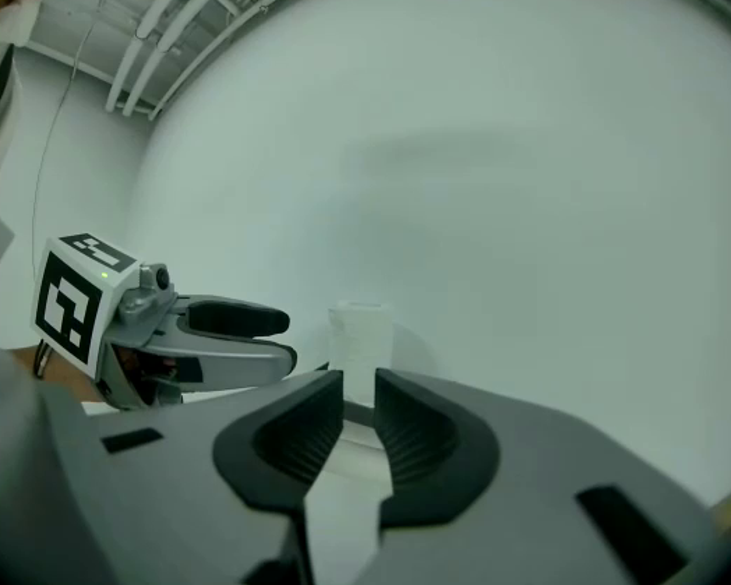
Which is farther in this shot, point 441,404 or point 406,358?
point 406,358

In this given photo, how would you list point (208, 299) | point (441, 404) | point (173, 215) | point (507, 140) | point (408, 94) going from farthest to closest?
point (173, 215) > point (408, 94) > point (507, 140) > point (208, 299) > point (441, 404)

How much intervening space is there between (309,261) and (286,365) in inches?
8.59

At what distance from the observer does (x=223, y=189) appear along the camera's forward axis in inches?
16.51

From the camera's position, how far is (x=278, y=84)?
36.5 centimetres

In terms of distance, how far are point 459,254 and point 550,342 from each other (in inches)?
6.07

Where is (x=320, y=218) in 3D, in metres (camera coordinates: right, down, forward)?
(-0.072, -0.116, 0.313)

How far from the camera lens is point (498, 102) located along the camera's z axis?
0.672ft

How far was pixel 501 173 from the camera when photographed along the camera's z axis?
0.216 m

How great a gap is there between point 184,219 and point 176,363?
2.148 ft

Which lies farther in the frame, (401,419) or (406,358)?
(406,358)

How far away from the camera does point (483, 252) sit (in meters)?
0.231

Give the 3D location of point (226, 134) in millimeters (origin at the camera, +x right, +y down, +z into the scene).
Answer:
(-402, -444, 436)

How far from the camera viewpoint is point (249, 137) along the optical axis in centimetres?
39.2

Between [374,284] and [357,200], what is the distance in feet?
0.412

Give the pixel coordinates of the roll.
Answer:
(359, 339)

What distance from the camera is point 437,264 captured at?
0.826 ft

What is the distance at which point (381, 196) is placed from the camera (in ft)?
0.903
